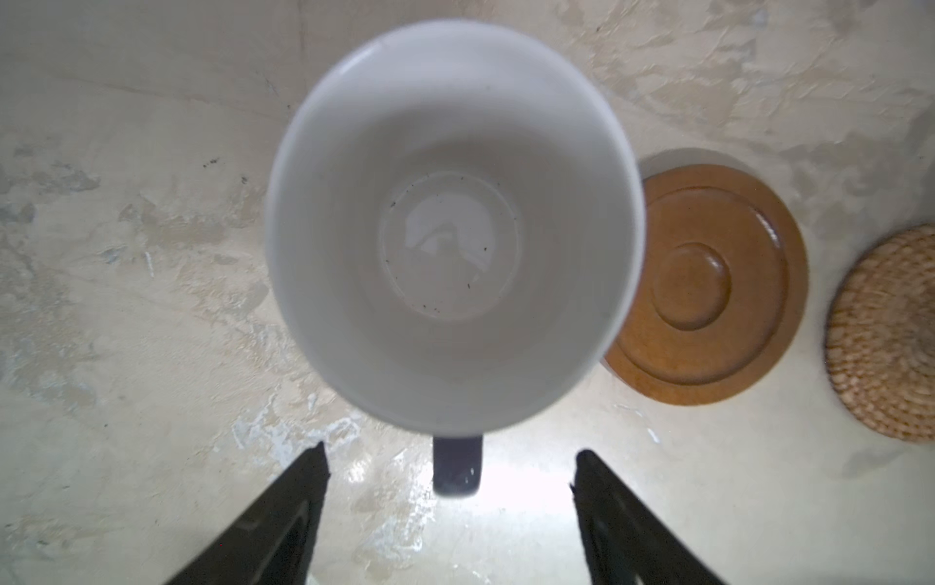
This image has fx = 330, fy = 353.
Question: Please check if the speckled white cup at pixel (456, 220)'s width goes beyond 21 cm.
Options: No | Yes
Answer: No

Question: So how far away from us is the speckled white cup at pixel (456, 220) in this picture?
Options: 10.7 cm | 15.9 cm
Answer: 15.9 cm

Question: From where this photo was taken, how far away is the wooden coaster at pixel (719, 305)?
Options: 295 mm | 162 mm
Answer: 162 mm

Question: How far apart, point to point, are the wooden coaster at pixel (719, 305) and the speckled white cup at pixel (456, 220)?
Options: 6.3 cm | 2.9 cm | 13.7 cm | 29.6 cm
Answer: 13.7 cm

